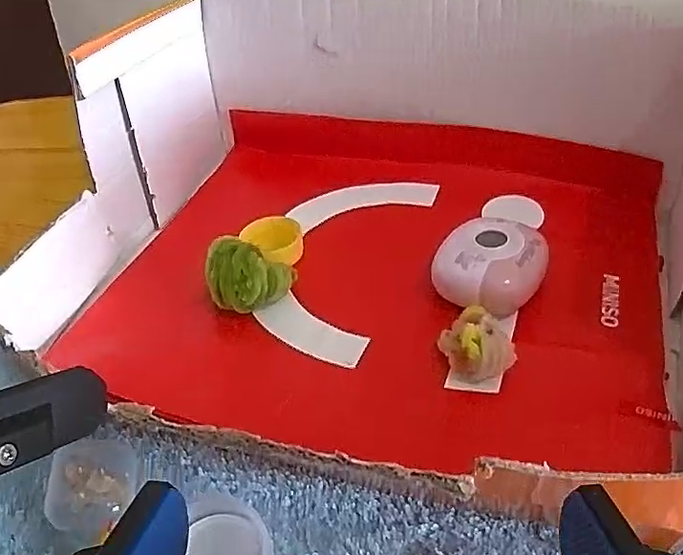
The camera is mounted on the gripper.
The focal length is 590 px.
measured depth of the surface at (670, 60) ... 24.1 centimetres
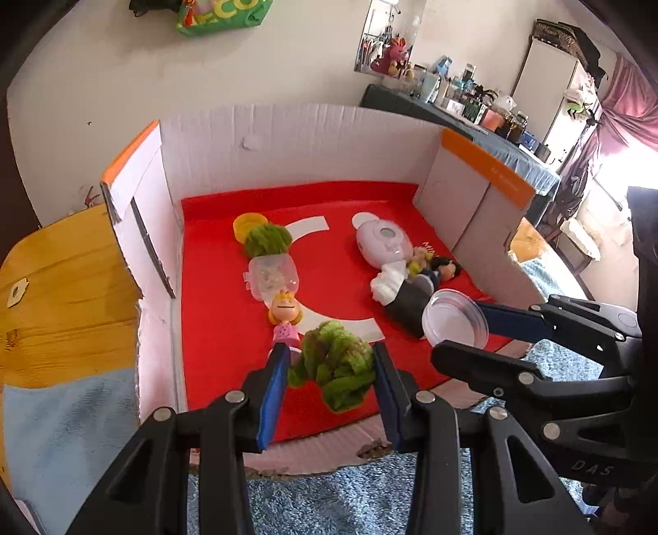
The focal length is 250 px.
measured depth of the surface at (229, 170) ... 19.1 centimetres
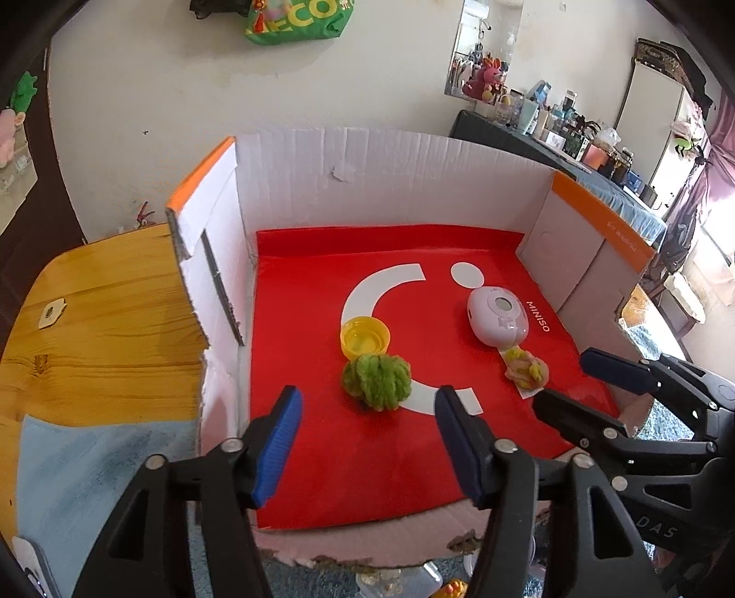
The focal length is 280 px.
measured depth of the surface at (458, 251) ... 25.6 centimetres
